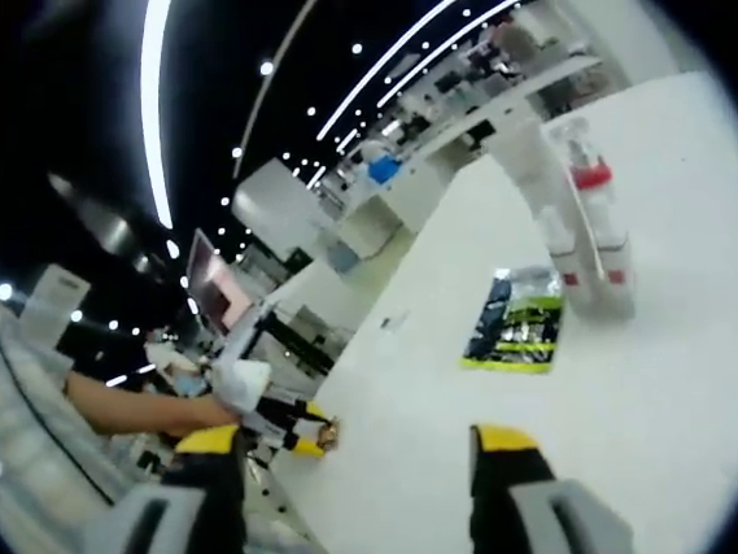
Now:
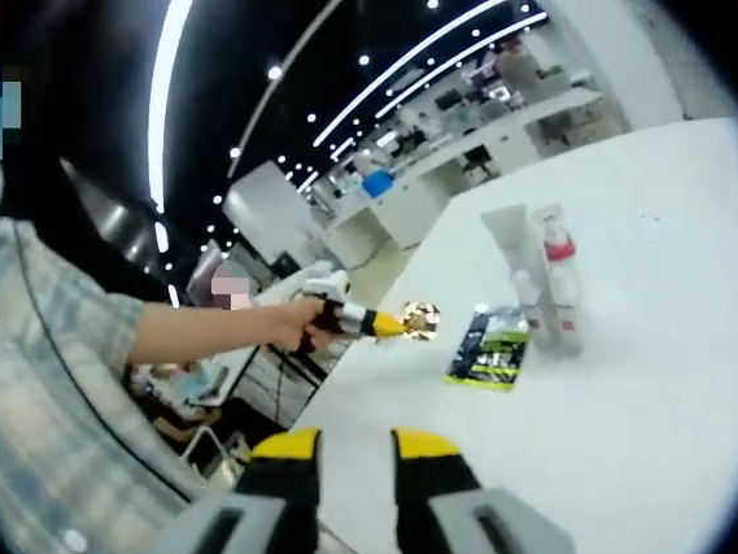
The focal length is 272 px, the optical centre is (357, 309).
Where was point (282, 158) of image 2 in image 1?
[286, 155]
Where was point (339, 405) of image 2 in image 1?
[343, 399]
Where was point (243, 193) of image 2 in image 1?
[250, 193]
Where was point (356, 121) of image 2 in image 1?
[357, 111]
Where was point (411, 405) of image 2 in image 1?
[423, 396]
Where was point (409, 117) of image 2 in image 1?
[410, 104]
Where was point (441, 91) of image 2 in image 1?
[440, 75]
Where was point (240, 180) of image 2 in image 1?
[246, 180]
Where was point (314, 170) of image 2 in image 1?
[321, 165]
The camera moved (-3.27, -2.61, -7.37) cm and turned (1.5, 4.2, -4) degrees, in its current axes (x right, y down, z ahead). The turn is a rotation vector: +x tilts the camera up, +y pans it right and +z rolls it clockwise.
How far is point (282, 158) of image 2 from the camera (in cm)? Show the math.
In image 1: (286, 155)
Lens distortion: too large to triangulate
Depth ≈ 468.9 cm
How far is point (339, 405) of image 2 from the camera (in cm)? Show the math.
In image 1: (343, 399)
Lens distortion: small
Without the rotation = (343, 399) rotated by (-1.5, -4.2, 4) degrees = (316, 406)
Disparity in x = 316 − 339 = -23 px
Pixels from centre = 316 − 357 = -41 px
Depth = (focal length × move right − pixels from centre × move ahead) / disparity = (272 × (-3.27) − (-41) × (-7.37)) / (-23) = (-889.44 − 302.17) / (-23) = -1191.61 / (-23) = 51.8 cm
